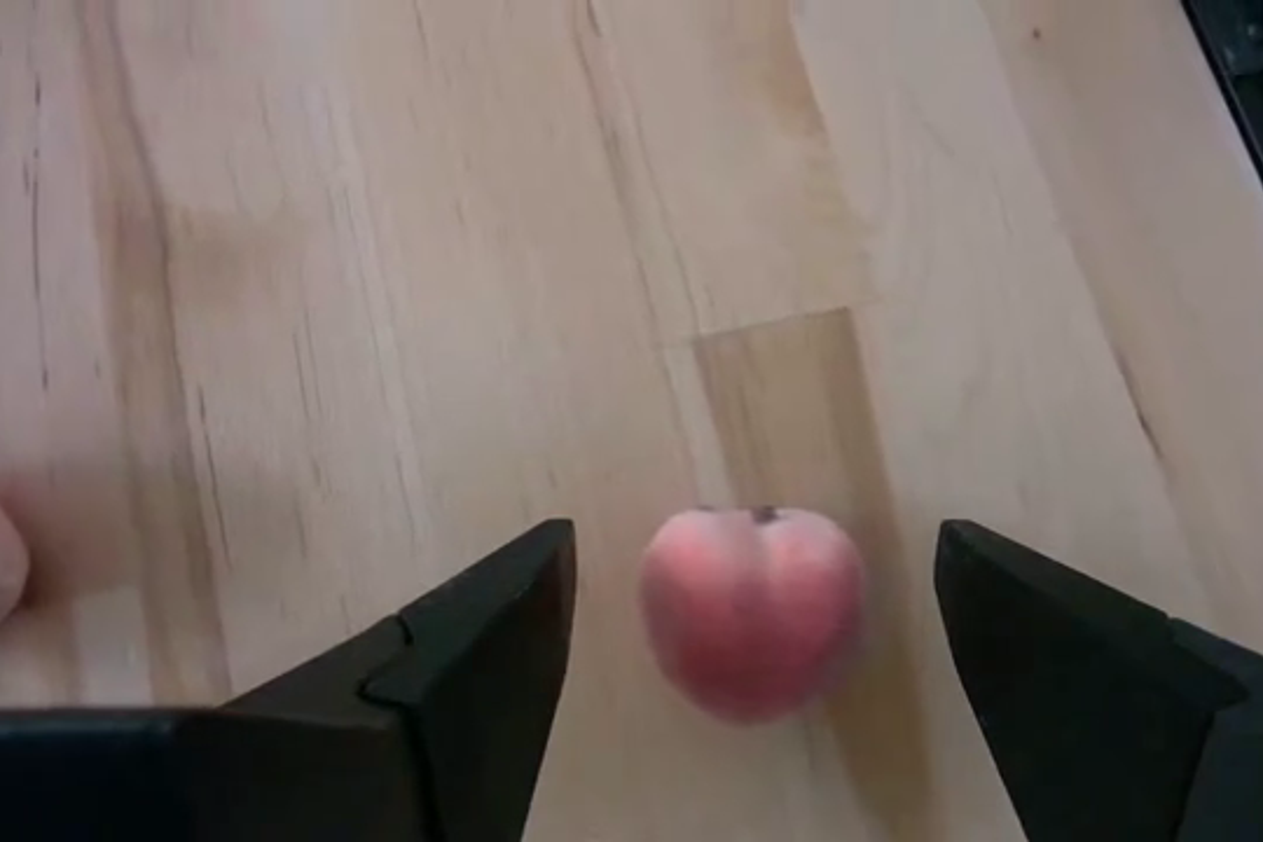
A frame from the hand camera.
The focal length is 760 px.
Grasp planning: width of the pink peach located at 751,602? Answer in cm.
approximately 3.2 cm
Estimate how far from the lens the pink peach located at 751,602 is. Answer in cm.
approximately 10.6 cm
